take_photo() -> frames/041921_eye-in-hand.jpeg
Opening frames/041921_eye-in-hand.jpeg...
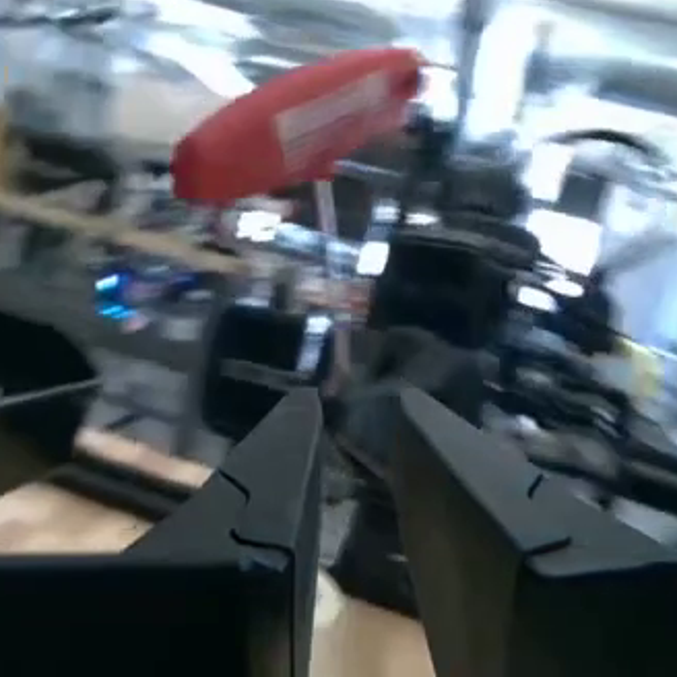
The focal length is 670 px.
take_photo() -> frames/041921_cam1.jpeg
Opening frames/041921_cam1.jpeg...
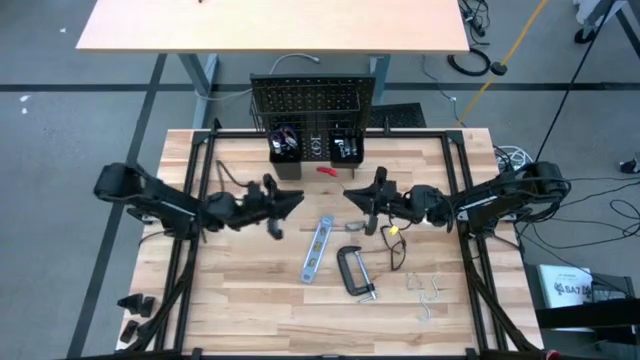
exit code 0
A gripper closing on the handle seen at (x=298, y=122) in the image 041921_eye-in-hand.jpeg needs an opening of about 2.6 cm.
